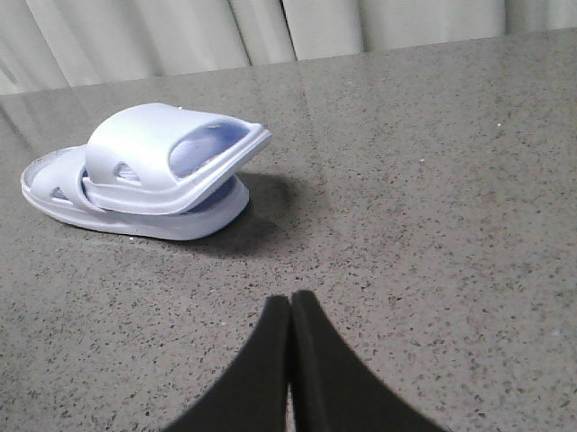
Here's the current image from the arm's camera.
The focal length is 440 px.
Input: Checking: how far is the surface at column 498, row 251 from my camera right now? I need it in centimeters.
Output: about 26.7 cm
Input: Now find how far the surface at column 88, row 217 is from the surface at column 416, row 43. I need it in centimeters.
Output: about 43.7 cm
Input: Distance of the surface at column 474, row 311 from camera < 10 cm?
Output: no
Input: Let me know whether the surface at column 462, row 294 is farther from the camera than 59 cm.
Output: no
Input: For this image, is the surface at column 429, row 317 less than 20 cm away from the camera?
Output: no
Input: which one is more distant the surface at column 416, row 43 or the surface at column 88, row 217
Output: the surface at column 416, row 43
